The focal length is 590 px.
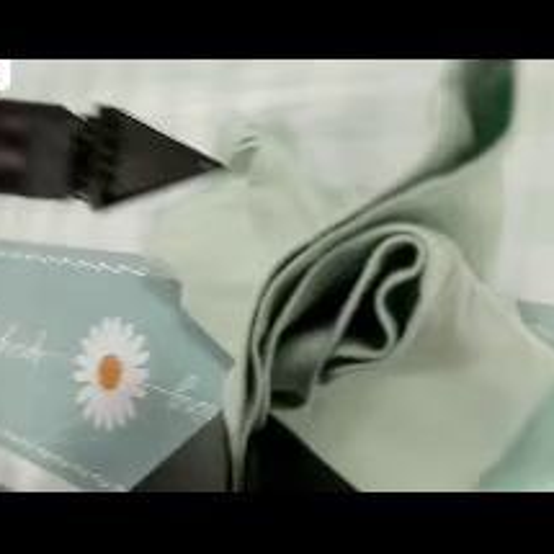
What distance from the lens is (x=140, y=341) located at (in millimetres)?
613

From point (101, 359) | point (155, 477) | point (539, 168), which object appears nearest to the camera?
point (155, 477)

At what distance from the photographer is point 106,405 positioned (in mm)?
621

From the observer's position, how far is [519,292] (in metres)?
0.43

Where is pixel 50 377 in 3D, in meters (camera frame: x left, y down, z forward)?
(0.271, 0.120, 0.686)

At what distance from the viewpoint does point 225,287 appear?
545 mm

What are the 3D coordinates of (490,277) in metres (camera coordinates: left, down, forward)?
(-0.153, 0.000, 0.438)

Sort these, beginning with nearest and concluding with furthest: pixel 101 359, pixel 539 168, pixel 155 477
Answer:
1. pixel 155 477
2. pixel 539 168
3. pixel 101 359

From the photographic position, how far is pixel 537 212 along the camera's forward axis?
0.43 metres

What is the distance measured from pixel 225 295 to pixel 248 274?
30mm

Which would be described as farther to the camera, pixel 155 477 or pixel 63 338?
pixel 63 338

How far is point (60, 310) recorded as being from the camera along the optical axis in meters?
0.70

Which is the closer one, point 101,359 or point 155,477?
point 155,477

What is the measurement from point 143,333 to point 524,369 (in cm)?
37.5

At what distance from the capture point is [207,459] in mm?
145

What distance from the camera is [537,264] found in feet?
1.40

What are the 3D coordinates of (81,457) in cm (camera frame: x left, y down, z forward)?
(21.4, 19.8, 62.6)

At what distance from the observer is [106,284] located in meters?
0.66

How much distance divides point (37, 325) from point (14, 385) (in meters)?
0.08

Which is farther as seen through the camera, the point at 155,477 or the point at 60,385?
the point at 60,385

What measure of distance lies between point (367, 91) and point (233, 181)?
0.474ft

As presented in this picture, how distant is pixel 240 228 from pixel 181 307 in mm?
107

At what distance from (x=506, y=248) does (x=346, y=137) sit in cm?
17.2
